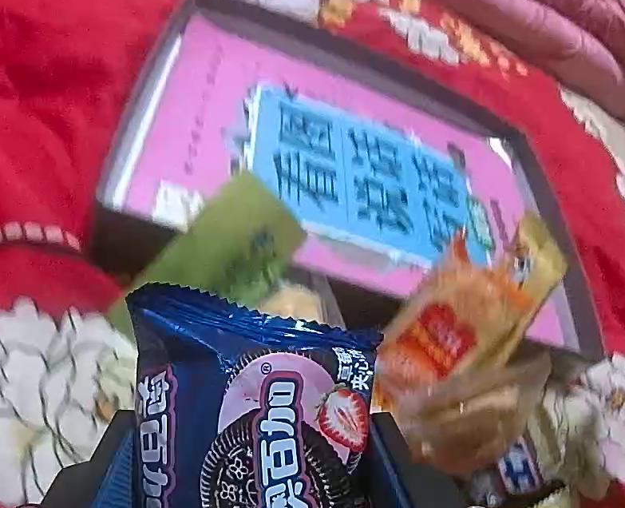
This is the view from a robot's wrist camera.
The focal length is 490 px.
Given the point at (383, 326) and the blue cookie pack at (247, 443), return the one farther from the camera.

Probably the point at (383, 326).

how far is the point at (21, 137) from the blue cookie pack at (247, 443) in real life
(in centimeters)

Approximately 19.5 cm.

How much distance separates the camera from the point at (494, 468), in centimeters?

The depth is 20.1 cm.

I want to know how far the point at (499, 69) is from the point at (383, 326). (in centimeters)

About 47.9 cm, straight-line.

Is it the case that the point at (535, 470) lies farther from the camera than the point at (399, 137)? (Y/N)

N.

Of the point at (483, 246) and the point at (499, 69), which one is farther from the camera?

I'd go with the point at (499, 69).

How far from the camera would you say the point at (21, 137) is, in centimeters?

I'd estimate 20.7 cm.

